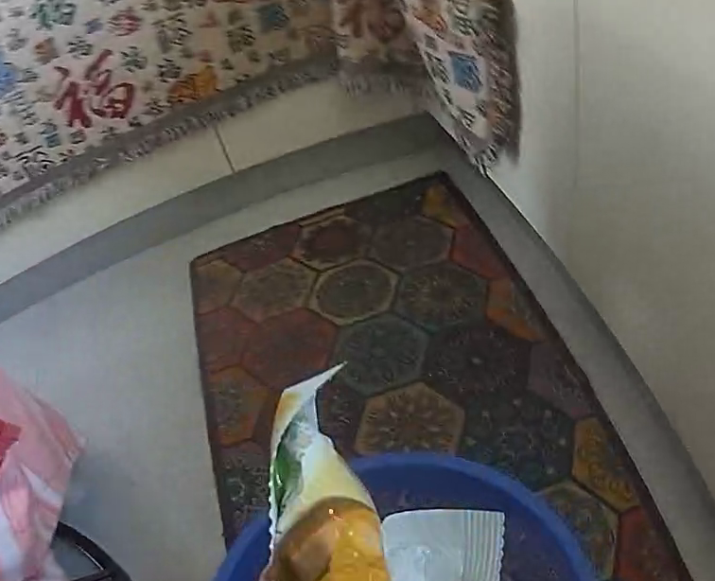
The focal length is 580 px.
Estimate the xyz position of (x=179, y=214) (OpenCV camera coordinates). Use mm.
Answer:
(-293, -137, 942)

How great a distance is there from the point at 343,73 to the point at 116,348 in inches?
20.57

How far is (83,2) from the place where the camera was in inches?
25.37

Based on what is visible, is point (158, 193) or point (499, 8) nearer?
point (499, 8)

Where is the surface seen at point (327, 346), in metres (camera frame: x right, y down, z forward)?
(-0.038, 0.072, 0.748)

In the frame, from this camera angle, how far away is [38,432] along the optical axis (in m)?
0.544

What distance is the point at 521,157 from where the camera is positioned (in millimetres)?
633

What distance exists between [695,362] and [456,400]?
30.0 cm

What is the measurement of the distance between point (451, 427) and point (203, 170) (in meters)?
0.555

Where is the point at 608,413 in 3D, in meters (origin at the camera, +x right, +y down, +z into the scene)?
(0.286, 0.127, 0.605)

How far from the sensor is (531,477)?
22.55 inches

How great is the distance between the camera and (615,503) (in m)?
0.532

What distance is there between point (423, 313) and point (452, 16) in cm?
37.9

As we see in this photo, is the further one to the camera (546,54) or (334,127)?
(334,127)

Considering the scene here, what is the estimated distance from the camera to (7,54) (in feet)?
2.117

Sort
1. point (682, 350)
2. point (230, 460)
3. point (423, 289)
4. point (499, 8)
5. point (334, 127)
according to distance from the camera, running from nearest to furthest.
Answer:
point (682, 350)
point (499, 8)
point (230, 460)
point (423, 289)
point (334, 127)

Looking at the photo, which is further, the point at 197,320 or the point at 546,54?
the point at 197,320

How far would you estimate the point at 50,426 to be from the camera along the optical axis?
589mm

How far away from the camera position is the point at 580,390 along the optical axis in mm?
634

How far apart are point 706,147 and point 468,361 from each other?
0.419 metres

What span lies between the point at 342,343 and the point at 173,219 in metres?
0.402

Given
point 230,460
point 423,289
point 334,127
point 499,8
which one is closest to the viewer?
point 499,8

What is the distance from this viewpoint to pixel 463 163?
0.969 meters
